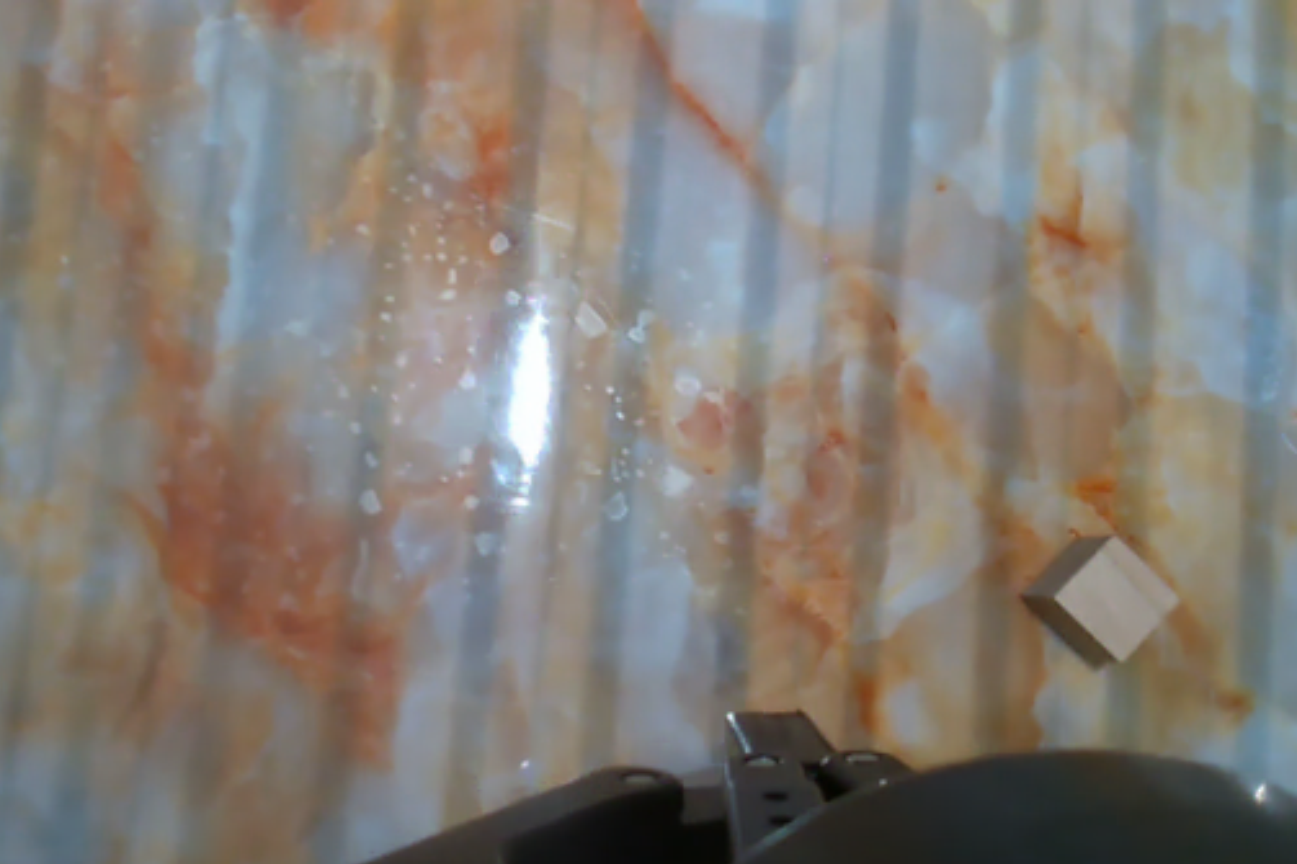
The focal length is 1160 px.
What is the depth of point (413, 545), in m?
0.416
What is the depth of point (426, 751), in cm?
40.8
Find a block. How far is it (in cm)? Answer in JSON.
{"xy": [1102, 597], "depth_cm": 38.1}
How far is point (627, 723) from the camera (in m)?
0.409
